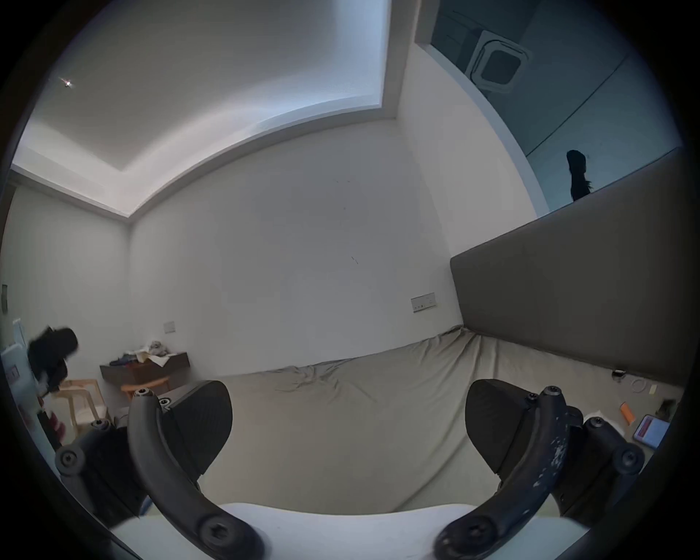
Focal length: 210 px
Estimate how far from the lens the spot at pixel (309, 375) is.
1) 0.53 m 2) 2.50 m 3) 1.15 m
3) 1.15 m
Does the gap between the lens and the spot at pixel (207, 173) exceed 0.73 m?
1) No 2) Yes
2) Yes
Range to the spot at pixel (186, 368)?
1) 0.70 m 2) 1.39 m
2) 1.39 m
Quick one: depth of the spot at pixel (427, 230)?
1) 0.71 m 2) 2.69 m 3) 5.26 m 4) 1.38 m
4) 1.38 m
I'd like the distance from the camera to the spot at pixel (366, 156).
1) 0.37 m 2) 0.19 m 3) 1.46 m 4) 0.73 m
3) 1.46 m
